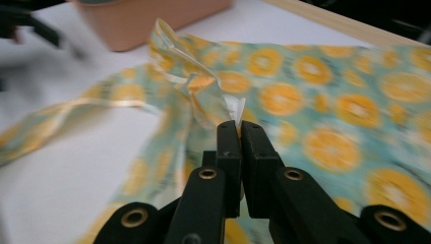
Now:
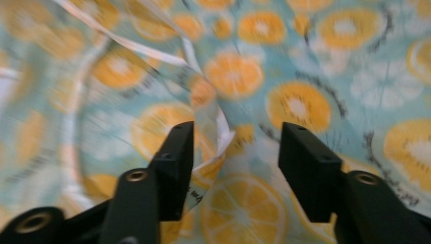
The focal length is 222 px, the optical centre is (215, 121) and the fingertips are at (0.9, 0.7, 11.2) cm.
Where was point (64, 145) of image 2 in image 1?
[177, 168]
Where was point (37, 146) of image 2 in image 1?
[164, 171]
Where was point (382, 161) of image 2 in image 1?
out of view
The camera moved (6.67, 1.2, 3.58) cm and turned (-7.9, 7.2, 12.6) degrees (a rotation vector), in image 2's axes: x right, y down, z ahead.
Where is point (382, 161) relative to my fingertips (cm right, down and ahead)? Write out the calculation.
Same point in image 1: out of view, so can't triangulate
Depth by eye ≈ 14.3 cm
Right of the camera = (x − centre x) × depth ÷ focal length = (382 − 215) × 14.3 ÷ 222 = 10.8 cm
Down from the camera = (y − centre y) × depth ÷ focal length = (161 − 121) × 14.3 ÷ 222 = 2.6 cm
From the fingertips = (right, down, depth) − fingertips = (10.8, 2.6, 14.3) − (0.9, 0.7, 11.2) = (9.9, 1.9, 3.1) cm
Is that point where the fingertips would close? no
